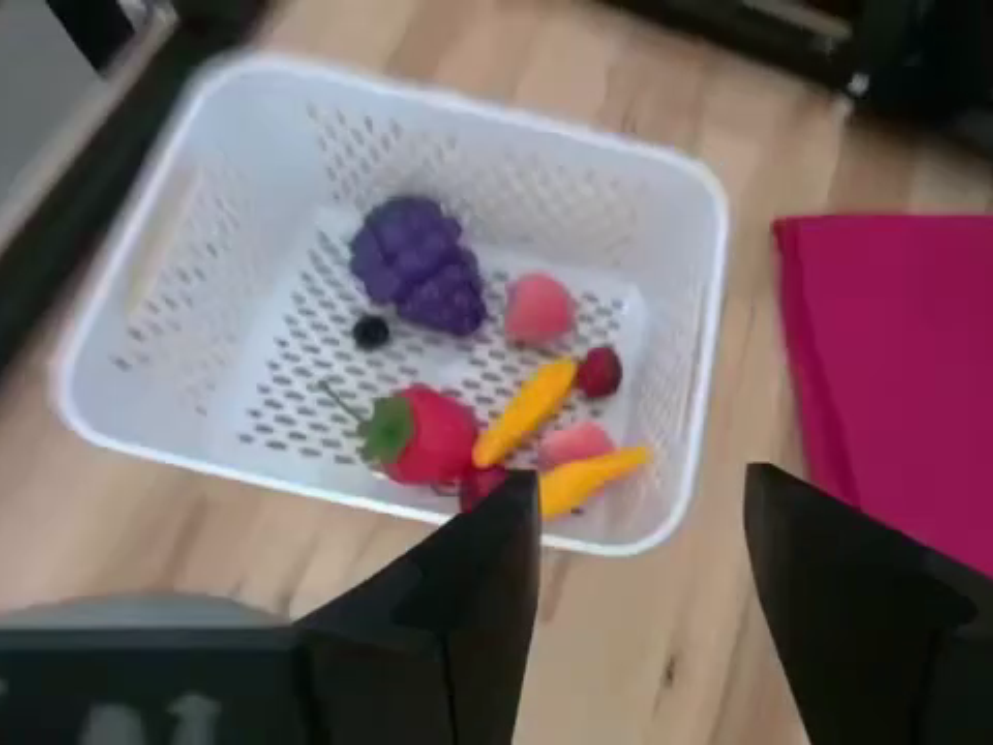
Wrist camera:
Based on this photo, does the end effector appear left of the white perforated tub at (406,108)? no
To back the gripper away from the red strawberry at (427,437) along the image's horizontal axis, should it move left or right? right
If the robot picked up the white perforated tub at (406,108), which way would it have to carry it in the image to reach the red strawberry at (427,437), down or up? down
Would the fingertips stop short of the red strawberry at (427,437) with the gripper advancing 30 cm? no
